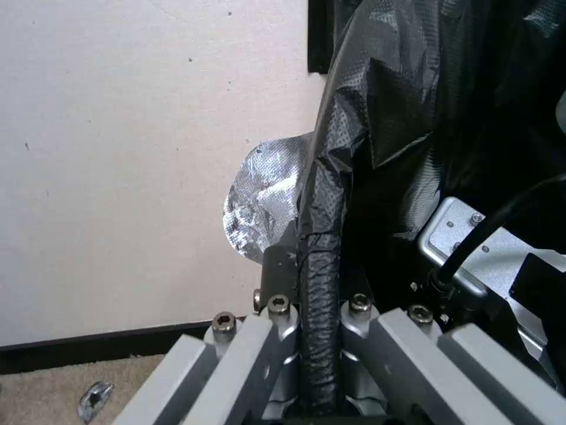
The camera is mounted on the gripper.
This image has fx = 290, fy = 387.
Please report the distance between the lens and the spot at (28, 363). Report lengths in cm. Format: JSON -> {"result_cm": 54.0}
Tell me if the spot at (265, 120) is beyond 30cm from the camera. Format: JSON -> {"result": true}
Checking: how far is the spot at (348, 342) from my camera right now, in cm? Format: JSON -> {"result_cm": 9.9}
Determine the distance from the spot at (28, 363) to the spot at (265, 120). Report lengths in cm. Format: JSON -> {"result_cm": 56.9}
